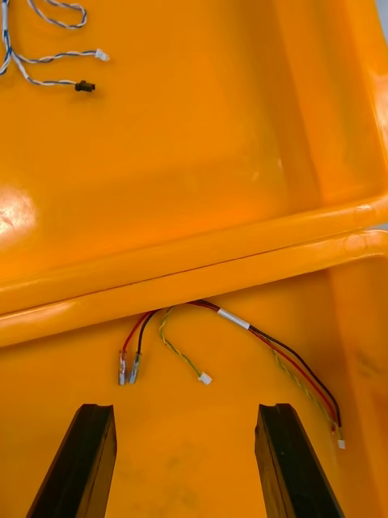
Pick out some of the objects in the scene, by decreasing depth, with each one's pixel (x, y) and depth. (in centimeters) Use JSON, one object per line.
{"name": "red and black wire harness", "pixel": [280, 349], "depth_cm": 22.7}
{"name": "orange plastic tray", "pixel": [213, 132], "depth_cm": 22.5}
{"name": "orange plastic tray", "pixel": [186, 446], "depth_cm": 22.2}

